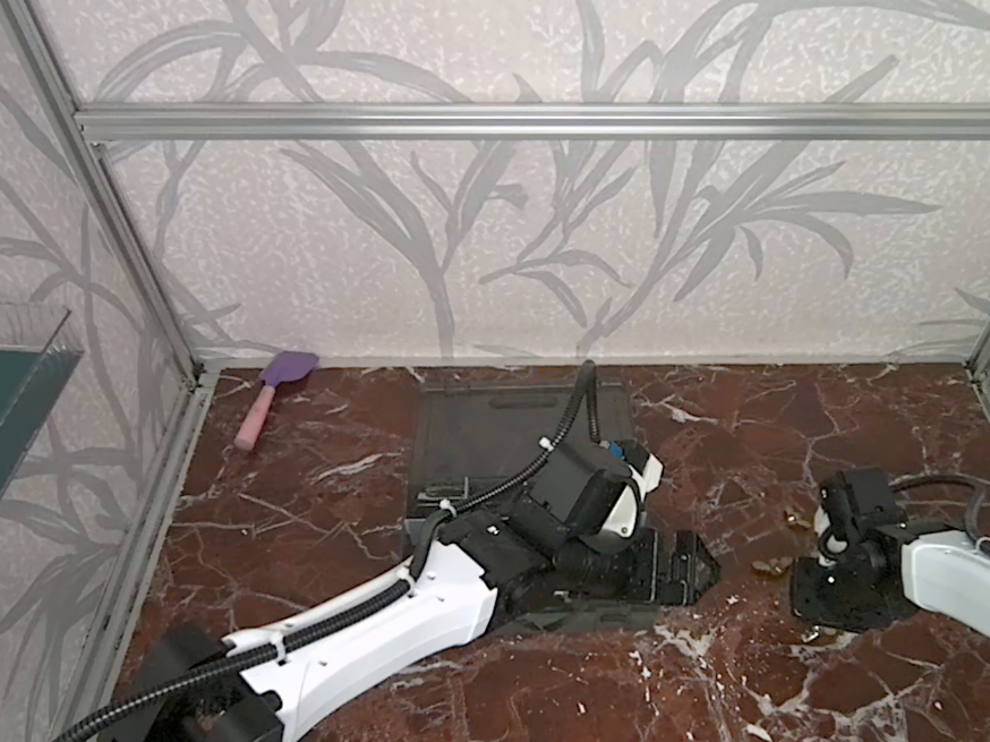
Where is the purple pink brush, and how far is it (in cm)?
(288, 367), 124.9 cm
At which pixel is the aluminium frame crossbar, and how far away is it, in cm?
(104, 124), 96.2 cm
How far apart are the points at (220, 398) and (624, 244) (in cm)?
62.1
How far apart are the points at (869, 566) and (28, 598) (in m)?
0.872
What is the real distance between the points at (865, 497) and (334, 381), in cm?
77.0
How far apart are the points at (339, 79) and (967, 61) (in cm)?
71.3
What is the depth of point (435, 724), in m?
0.899
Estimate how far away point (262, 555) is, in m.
1.032
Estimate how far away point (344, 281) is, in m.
1.175
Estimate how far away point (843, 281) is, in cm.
118.1
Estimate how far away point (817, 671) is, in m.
0.938
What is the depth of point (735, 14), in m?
0.901
